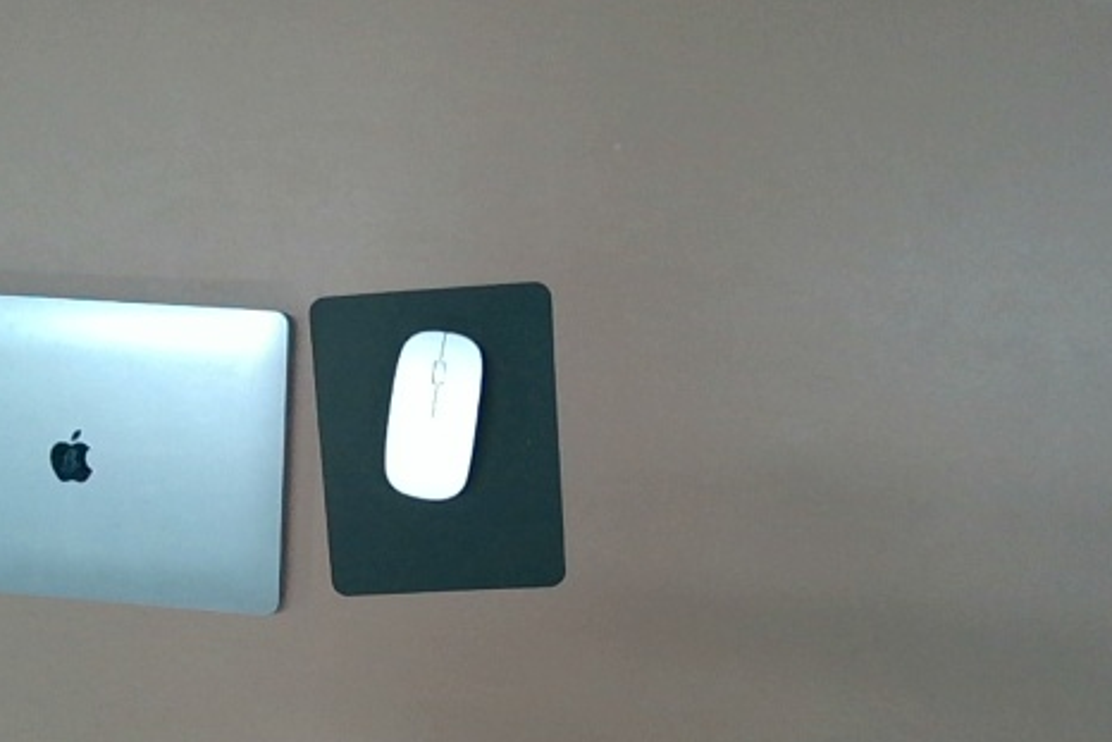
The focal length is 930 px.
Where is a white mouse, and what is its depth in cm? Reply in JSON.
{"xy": [435, 394], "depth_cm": 61.0}
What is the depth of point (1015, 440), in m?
0.612
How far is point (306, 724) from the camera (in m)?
0.667
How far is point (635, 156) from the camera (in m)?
0.603
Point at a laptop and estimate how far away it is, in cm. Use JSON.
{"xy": [75, 449], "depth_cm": 64.3}
